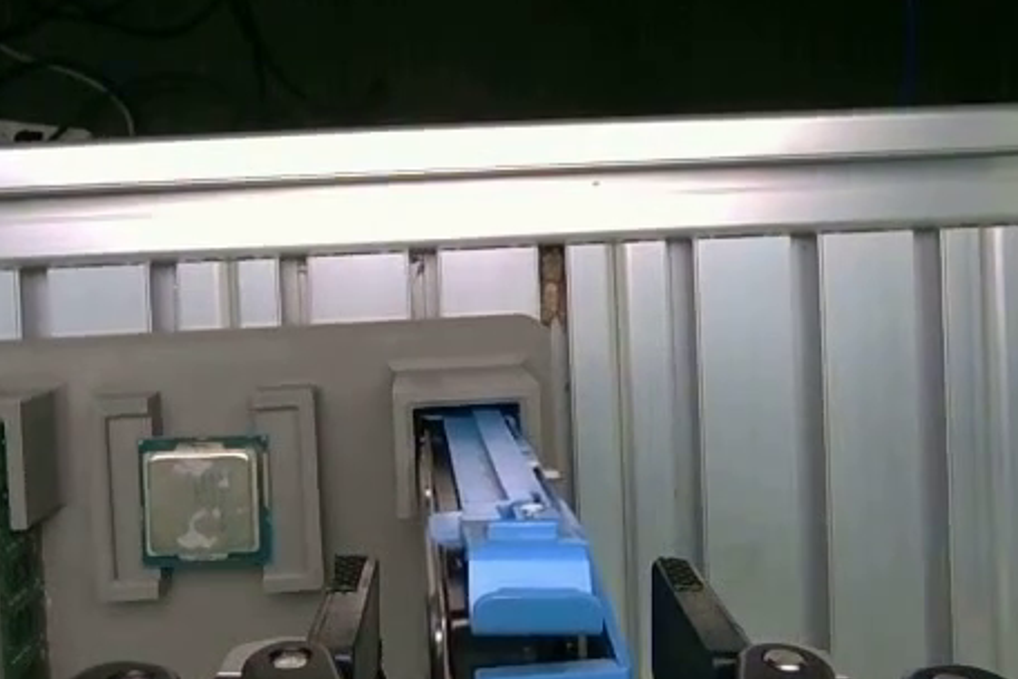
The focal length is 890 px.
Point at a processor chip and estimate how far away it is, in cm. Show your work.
Position in the image: (208, 501)
Edges: (142, 504), (267, 500)
Apparent size = sqrt((267 - 142)**2 + (504 - 500)**2) = 125 px
True size ~ 3.6 cm
Distance = focal length * true size / apparent size = 890 * 3.6 / 125 = 25.6 cm
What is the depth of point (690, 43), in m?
1.106
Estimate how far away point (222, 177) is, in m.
0.269
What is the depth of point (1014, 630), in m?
0.281
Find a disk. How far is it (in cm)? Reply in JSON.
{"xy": [503, 537], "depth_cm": 13.2}
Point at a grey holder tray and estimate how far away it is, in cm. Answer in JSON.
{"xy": [193, 362], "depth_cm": 26.3}
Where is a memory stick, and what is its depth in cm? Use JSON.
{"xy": [18, 563], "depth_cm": 24.5}
